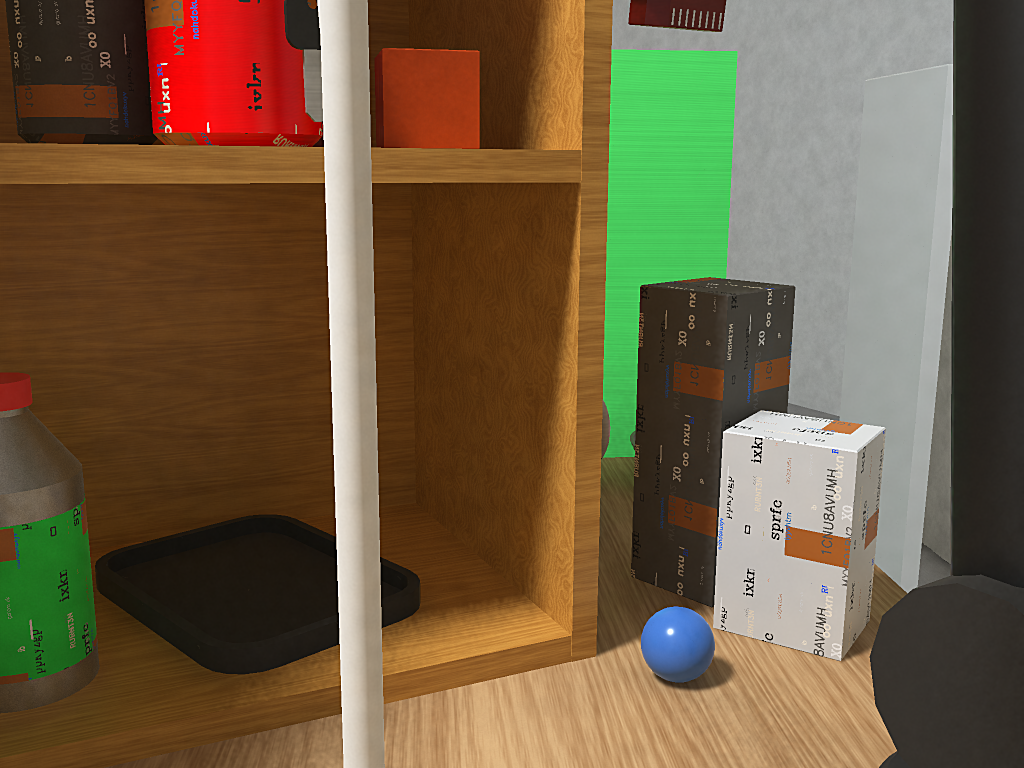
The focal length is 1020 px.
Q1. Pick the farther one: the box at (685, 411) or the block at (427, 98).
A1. The box.

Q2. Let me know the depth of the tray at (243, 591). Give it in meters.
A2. Roughly 0.624 metres.

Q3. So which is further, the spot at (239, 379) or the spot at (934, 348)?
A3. The spot at (934, 348).

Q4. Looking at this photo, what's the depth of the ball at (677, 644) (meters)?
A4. Roughly 0.537 metres.

